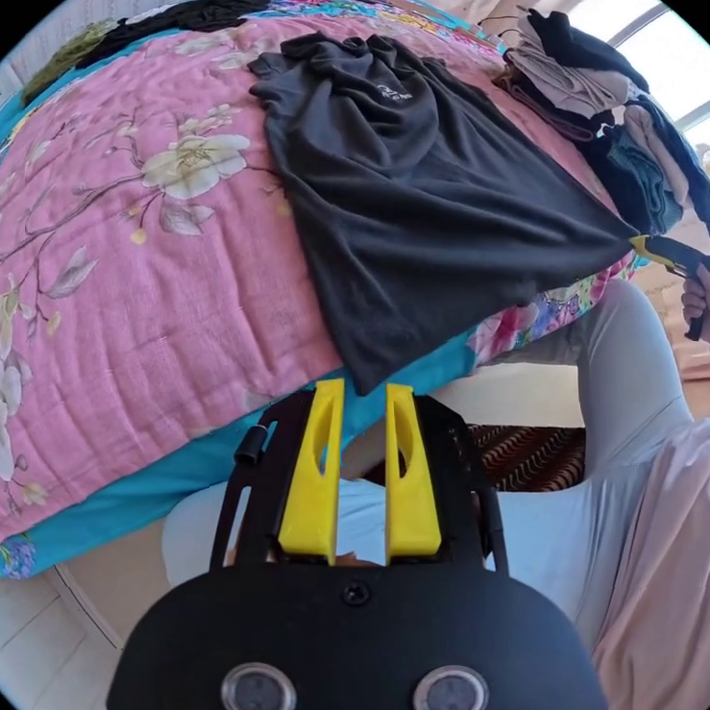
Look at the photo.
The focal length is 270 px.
How far into the scene is the surface at [179, 233], counting from the camera? A rough figure will do.
=> 18 cm
ok so the surface at [507, 284] and the surface at [290, 193], which one is further away from the camera in this shot
=> the surface at [507, 284]
What's the range from the camera to the surface at [398, 175]? A rough figure will do.
=> 23 cm
Measure how much further back the surface at [378, 170] is relative to the surface at [151, 310]. A rough figure will do.
=> 6 cm
Please report the distance between the lens and the surface at [407, 178]. A rough figure will do.
=> 23 cm
Based on this photo, what's the distance between the surface at [151, 310] and the surface at [179, 233]? A rough figure will do.
=> 6 cm
What distance is there between the surface at [407, 178] and the surface at [507, 284]? A rough figure will do.
=> 15 cm
